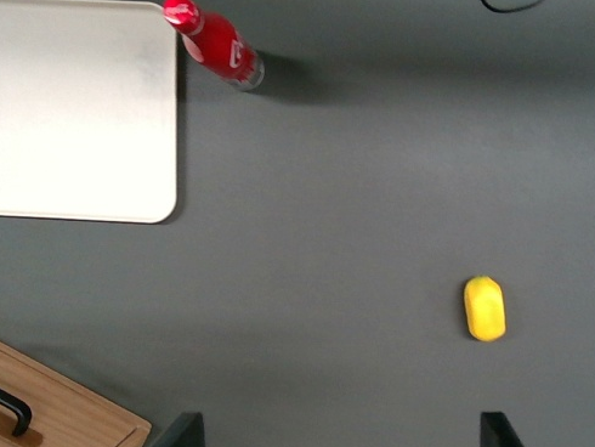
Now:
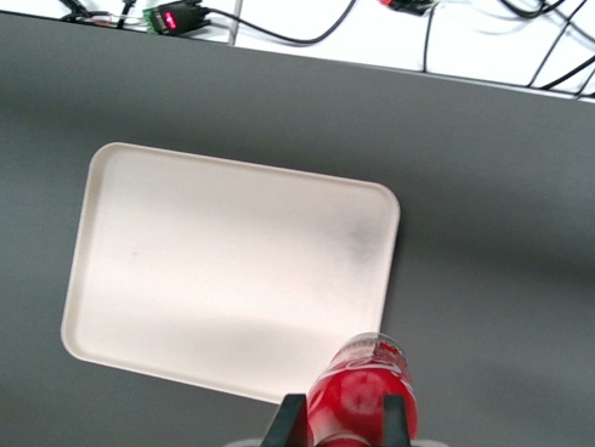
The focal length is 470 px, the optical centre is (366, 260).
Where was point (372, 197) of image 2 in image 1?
[151, 16]
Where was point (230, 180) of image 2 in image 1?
[14, 17]
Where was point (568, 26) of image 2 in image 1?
out of view
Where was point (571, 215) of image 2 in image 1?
[331, 10]
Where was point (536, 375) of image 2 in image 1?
[320, 161]
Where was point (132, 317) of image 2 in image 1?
out of view
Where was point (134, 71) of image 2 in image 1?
out of view
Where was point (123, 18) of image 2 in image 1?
out of view
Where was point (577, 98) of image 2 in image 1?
out of view
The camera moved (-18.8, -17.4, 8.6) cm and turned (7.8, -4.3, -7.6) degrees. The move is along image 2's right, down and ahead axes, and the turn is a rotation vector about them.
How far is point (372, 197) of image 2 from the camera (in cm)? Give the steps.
Same point in image 1: (151, 16)
Lens distortion: small
With the camera's turn undone = (151, 16) rotated by (-7.8, 4.3, 7.6) degrees = (230, 76)
Parallax in x = 230 − 372 = -142 px
Pixels from centre = 230 − 366 = -136 px
Depth = (focal length × move right − pixels from centre × move ahead) ÷ parallax = (470 × (-18.8) − (-136) × 8.6) ÷ (-142) = (-8836 − (-1169.6)) ÷ (-142) = -7666.4 ÷ (-142) = 54.0 cm
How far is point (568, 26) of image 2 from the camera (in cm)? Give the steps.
Same point in image 1: out of view, so can't triangulate
Depth by eye ≈ 52.2 cm
